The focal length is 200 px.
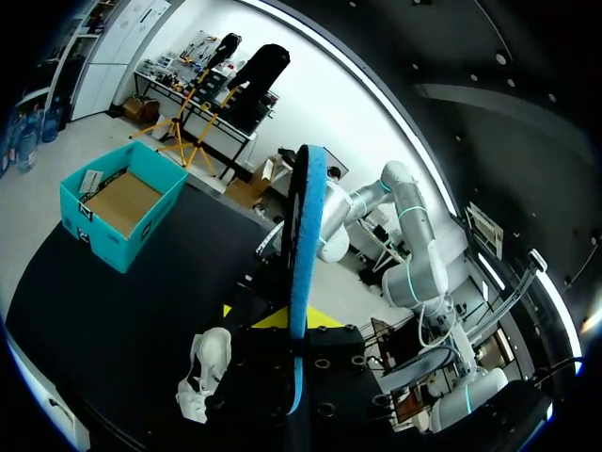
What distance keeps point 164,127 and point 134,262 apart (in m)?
2.703

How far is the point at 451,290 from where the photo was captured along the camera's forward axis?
5307 millimetres

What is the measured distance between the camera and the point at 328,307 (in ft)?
7.751

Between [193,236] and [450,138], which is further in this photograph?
[450,138]

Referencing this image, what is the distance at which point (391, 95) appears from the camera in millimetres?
2158

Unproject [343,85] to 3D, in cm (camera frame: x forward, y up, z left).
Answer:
(237.5, 221.4, -67.6)

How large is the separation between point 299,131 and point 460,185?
10.882 ft

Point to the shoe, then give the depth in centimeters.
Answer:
[205,372], 33.2 centimeters

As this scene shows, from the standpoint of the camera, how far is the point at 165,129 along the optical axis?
2100mm

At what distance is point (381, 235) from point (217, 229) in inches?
136.02

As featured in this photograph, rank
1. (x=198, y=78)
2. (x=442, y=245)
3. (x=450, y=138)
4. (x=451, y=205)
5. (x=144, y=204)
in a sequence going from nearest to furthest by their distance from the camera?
(x=144, y=204)
(x=198, y=78)
(x=450, y=138)
(x=451, y=205)
(x=442, y=245)

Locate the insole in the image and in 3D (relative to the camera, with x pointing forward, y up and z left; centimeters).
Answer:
[303,273], at (7.2, -1.6, -0.1)

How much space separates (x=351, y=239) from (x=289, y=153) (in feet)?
7.704

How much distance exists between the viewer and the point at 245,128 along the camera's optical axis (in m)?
2.342

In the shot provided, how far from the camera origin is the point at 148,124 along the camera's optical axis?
2.084 metres

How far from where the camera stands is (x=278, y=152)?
277.2cm

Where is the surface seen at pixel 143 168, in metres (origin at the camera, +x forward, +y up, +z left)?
(0.581, 0.250, 0.620)

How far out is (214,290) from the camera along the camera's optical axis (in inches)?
22.91

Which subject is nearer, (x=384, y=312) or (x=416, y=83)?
(x=416, y=83)
